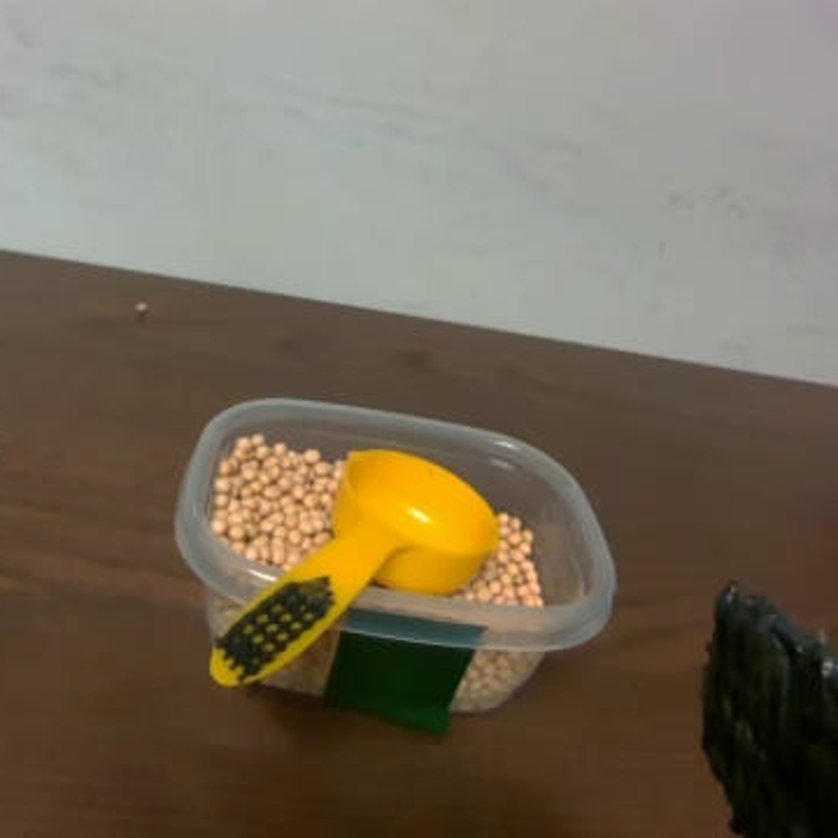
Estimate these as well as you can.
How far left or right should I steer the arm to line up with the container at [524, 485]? right by 9 centimeters
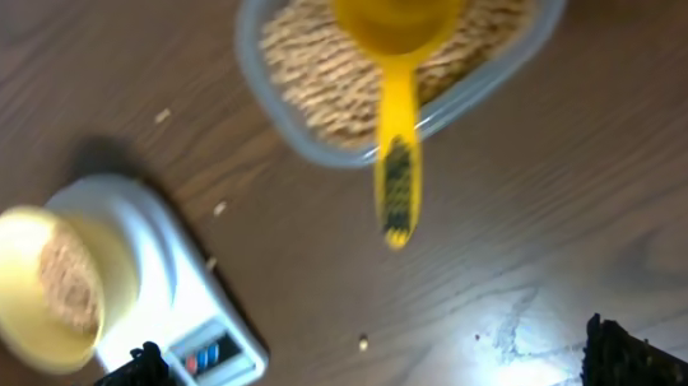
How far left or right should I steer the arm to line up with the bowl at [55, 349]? left by 24 centimeters
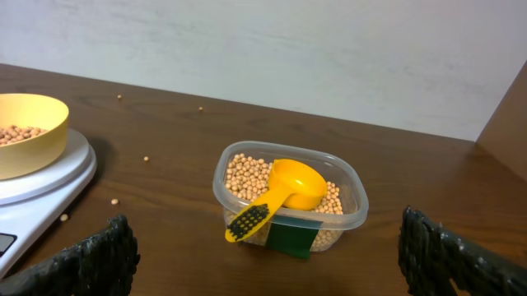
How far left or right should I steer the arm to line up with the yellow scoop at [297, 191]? right by 4 centimeters
